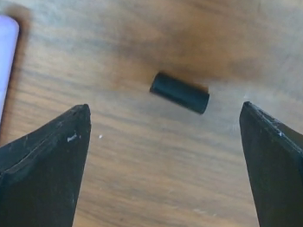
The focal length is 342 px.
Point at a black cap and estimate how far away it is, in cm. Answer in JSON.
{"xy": [179, 93], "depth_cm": 18.1}
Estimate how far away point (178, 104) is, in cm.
18.5
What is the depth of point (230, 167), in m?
0.200
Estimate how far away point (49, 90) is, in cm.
19.1
